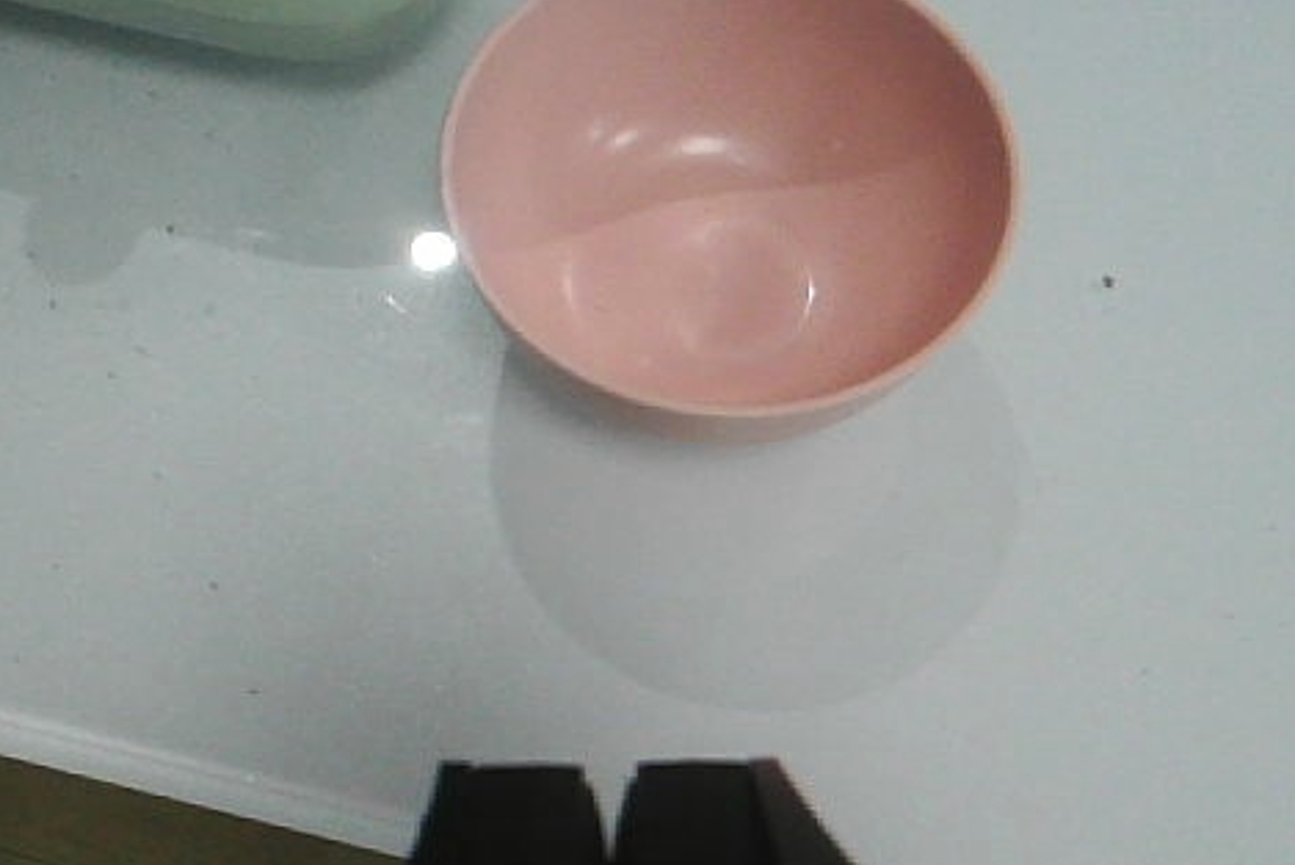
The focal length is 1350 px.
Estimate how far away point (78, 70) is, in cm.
39.9
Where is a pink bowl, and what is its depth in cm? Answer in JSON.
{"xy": [724, 164], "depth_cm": 36.7}
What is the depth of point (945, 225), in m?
0.348
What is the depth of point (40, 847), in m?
1.070
